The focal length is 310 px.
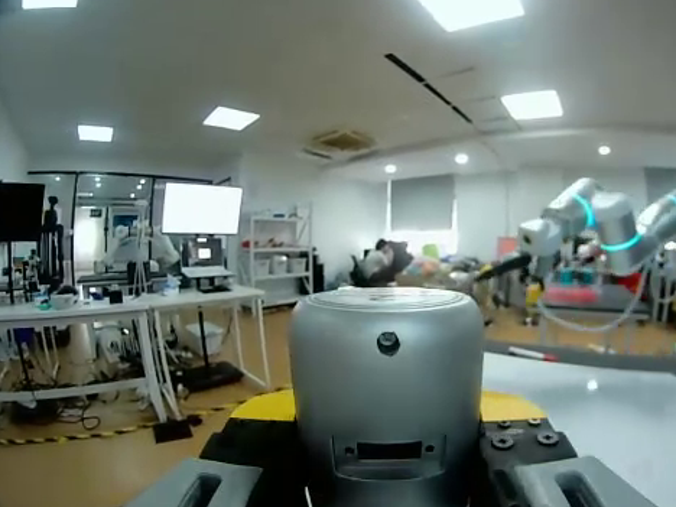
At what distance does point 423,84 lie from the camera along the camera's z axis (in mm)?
2552

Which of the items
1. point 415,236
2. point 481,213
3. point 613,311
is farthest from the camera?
point 415,236

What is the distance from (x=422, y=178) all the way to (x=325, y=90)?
3.155 m

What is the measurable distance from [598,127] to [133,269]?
526.1 cm

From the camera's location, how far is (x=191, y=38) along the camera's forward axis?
1.792 m

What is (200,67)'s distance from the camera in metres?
2.248

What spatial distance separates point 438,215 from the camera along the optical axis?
17.370ft

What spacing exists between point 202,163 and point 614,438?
6245 millimetres

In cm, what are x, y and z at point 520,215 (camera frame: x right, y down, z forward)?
(298.0, -64.7, 437.7)

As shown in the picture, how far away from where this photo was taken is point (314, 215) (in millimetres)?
5627

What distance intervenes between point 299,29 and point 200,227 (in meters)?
1.640

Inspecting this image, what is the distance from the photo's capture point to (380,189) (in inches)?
249.86

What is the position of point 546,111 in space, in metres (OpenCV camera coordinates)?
(2.213, -1.615, 2.529)

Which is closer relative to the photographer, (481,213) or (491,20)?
(491,20)

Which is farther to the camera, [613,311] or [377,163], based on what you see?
[377,163]

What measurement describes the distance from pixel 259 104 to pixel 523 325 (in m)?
4.390

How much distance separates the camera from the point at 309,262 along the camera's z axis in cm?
535.9

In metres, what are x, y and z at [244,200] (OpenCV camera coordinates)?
(-1.562, -0.873, 4.870)

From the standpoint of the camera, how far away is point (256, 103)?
10.225ft

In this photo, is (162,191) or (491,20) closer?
(491,20)

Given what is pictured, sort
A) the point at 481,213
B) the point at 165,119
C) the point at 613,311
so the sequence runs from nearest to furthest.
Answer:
the point at 613,311
the point at 165,119
the point at 481,213

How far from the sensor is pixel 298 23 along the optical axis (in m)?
1.783

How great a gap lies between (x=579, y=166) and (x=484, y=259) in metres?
2.350
